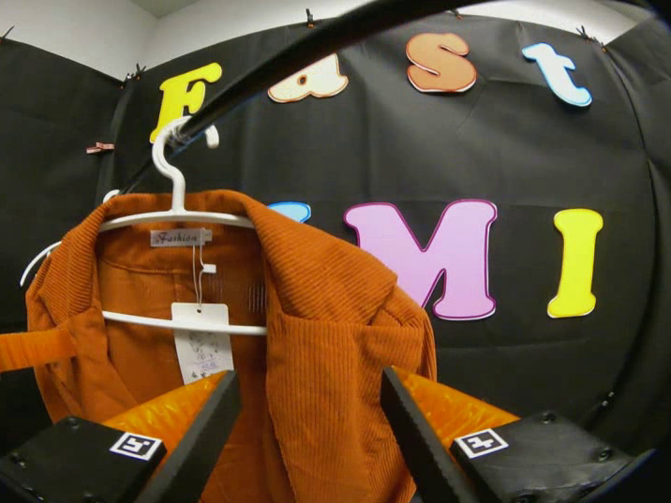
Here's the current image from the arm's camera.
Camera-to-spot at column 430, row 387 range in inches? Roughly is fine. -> roughly 4 in
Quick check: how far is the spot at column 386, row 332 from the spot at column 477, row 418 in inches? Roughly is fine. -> roughly 5 in
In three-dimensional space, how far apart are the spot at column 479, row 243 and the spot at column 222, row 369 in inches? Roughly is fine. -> roughly 22 in
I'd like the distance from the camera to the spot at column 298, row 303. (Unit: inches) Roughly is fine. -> roughly 7 in
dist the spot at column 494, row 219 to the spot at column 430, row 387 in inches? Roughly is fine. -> roughly 23 in
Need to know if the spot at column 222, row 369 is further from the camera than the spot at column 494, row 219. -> no
